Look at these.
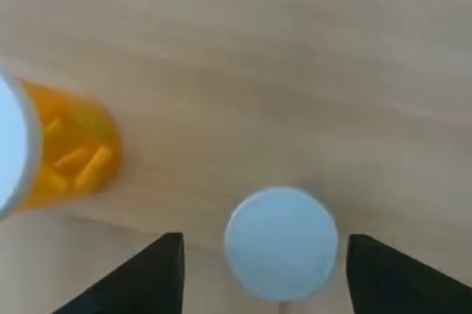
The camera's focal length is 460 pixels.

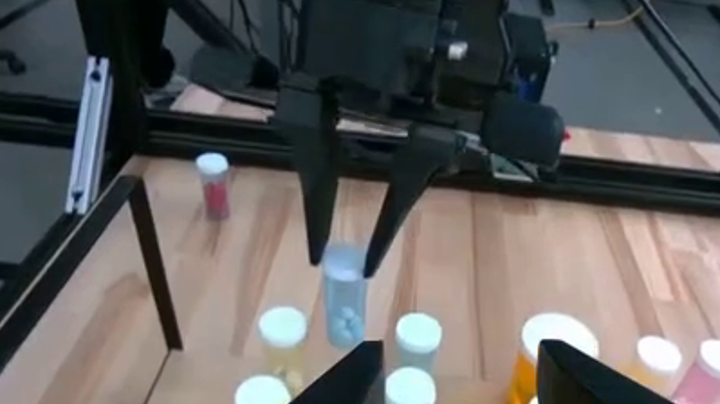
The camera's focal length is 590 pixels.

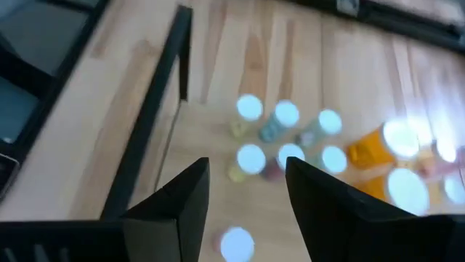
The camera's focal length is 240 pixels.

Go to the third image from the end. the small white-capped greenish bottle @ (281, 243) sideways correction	0.3cm to the right
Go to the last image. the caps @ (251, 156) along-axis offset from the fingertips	9.4cm
